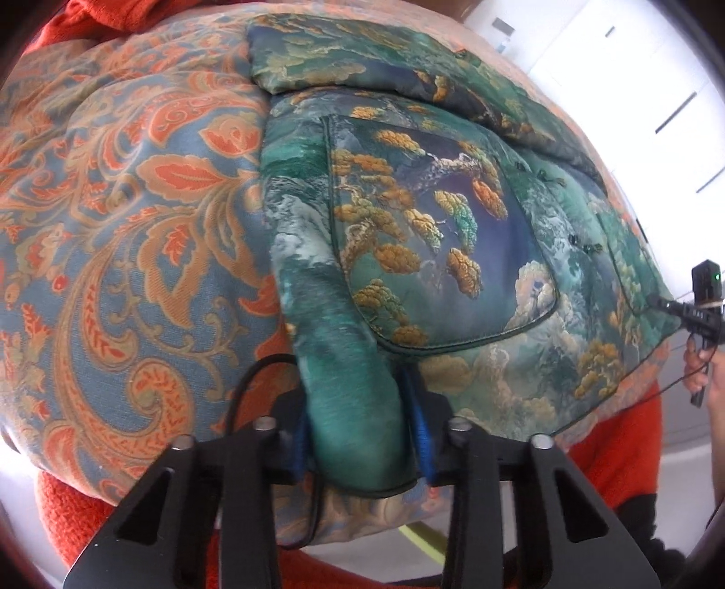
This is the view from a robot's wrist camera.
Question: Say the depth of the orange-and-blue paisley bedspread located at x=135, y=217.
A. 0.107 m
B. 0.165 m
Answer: A

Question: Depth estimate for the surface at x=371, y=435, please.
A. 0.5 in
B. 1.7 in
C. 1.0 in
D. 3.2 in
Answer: D

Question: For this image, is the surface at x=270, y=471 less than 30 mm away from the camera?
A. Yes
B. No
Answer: B

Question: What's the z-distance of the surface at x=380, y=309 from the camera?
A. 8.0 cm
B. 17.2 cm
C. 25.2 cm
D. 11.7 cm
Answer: D

